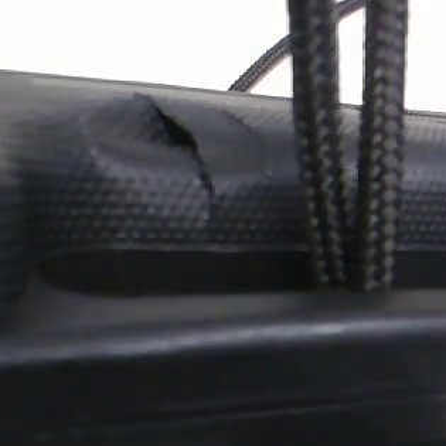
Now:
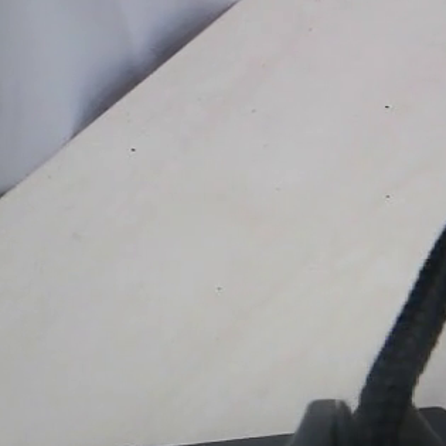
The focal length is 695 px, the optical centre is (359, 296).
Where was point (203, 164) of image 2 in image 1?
out of view
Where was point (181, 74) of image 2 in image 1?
out of view
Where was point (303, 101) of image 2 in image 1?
out of view
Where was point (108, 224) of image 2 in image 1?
out of view
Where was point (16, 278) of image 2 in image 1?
out of view
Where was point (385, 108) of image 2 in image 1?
out of view
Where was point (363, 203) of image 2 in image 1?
out of view
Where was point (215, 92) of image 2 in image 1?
out of view
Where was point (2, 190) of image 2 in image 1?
out of view
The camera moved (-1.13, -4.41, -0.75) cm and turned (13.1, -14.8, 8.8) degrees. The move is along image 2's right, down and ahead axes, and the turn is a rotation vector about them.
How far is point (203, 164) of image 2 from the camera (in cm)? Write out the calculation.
Match in image 1: out of view, so can't triangulate
Estimated depth ≈ 38.1 cm
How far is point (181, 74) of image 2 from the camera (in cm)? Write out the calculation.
Match in image 1: out of view, so can't triangulate
Estimated depth ≈ 41.5 cm
